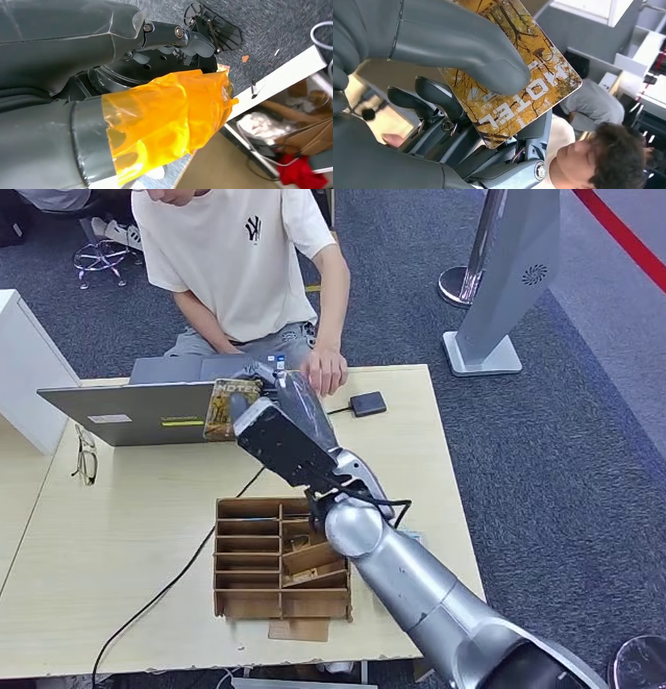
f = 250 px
I'd like the distance from the camera to the spot at (560,43). Answer in metres. No need to be exact. Just the number.

3.1

Tell me the distance between the spot at (605,117) and the spot at (368,99). Answer in metres. No need to be exact. Just the number.

1.9

From this vantage point, how far off is the spot at (368,99)? Answer in metres. No need to be exact. Just the number.

0.5

Estimate how far from the lens the spot at (605,117) is. Answer in metres. No need to be exact. Just the number.

2.0

